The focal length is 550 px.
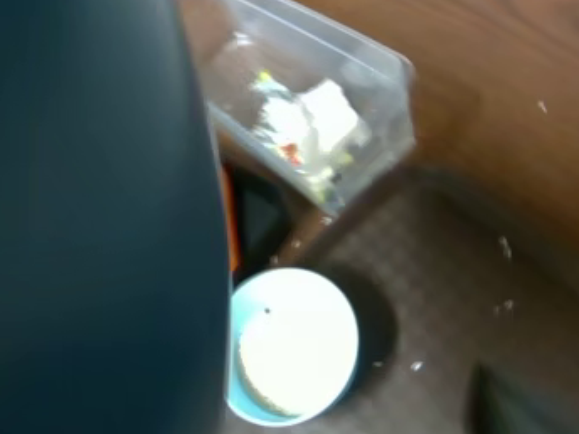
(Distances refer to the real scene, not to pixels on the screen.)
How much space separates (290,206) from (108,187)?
1.483ft

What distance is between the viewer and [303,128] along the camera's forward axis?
513mm

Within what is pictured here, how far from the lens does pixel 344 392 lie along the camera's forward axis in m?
0.414

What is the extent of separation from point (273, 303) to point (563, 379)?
0.219 meters

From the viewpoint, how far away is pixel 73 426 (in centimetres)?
6.7

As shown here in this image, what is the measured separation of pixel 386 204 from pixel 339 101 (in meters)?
0.122

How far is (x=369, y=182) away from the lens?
1.619ft

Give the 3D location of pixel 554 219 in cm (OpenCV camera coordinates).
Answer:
(20.6, 0.2, 43.8)

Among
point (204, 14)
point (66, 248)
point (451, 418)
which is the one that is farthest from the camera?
point (204, 14)

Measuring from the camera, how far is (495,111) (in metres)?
0.501

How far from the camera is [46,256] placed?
6.6 centimetres

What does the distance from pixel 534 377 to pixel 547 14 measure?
0.345 meters

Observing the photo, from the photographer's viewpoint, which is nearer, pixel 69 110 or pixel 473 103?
pixel 69 110

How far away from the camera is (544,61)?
50.8cm

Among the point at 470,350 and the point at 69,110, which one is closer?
the point at 69,110

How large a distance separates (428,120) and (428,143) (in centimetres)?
2.7

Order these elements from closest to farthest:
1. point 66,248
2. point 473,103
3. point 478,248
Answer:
point 66,248 → point 478,248 → point 473,103

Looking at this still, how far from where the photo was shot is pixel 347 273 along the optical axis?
47.4 centimetres

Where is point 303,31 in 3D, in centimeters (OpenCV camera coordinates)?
(1.3, -18.5, 54.1)

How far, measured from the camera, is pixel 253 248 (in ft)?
1.696

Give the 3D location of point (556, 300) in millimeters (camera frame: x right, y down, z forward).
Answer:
(193, 60, 408)

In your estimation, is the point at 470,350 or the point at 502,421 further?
the point at 470,350
